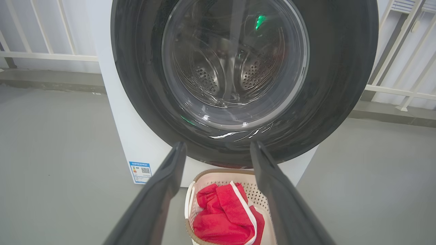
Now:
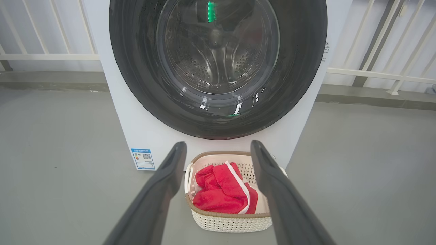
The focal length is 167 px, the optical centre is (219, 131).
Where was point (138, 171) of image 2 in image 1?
[136, 185]
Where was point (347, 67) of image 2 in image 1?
hidden
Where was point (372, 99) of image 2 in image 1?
[382, 115]
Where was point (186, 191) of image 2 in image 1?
[186, 216]
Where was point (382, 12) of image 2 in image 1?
[394, 26]
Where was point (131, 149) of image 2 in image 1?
[129, 162]
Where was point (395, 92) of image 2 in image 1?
[405, 108]
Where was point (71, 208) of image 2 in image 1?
[59, 223]
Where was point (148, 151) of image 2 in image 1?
[147, 165]
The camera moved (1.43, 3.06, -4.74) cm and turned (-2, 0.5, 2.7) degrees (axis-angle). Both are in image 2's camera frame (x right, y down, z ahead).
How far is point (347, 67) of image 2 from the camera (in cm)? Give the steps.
In image 1: hidden, so can't triangulate
Depth by eye ~ 141.3 cm
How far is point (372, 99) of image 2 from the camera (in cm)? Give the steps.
In image 1: (382, 115)
Lens distortion: too large to triangulate
Depth by eye ~ 139.2 cm
